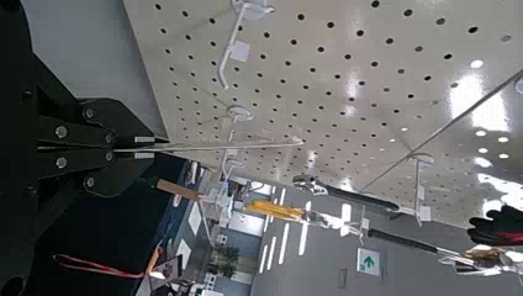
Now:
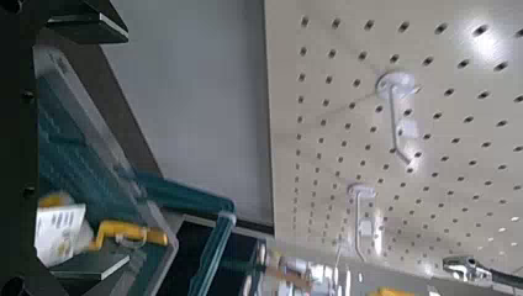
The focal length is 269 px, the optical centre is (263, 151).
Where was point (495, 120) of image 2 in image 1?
[341, 53]
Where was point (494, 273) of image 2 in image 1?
[329, 188]
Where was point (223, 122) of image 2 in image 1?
[89, 25]
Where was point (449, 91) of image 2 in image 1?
[300, 17]
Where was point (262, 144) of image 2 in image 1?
[140, 57]
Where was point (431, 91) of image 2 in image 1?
[284, 14]
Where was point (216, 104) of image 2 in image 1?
[72, 0]
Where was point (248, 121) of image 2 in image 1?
[117, 27]
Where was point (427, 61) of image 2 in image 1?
out of view
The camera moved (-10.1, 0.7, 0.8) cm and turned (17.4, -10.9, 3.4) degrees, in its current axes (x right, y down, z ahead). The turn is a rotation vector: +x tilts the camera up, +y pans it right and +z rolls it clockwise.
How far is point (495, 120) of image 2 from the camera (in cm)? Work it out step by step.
Same point in image 1: (341, 53)
Lens distortion: small
Corrected for the turn = (341, 53) rotated by (-17.4, 10.9, -3.4) degrees = (390, 129)
Shift in x = 390 − 495 = -105 px
Pixels from centre = 390 − 263 = 127 px
Depth = (focal length × move right − pixels from centre × move ahead) ÷ shift = (269 × (-10.1) − 127 × 0.8) ÷ (-105) = (-2716.9 − 101.6) ÷ (-105) = -2818.5 ÷ (-105) = 26.8 cm
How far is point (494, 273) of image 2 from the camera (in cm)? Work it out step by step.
Same point in image 1: (329, 188)
Lens distortion: small
Corrected for the turn = (329, 188) rotated by (-17.4, 10.9, -3.4) degrees = (402, 278)
Shift in x = 402 − 494 = -92 px
Pixels from centre = 402 − 263 = 139 px
Depth = (focal length × move right − pixels from centre × move ahead) ÷ shift = (269 × (-10.1) − 139 × 0.8) ÷ (-92) = (-2716.9 − 111.2) ÷ (-92) = -2828.1 ÷ (-92) = 30.7 cm
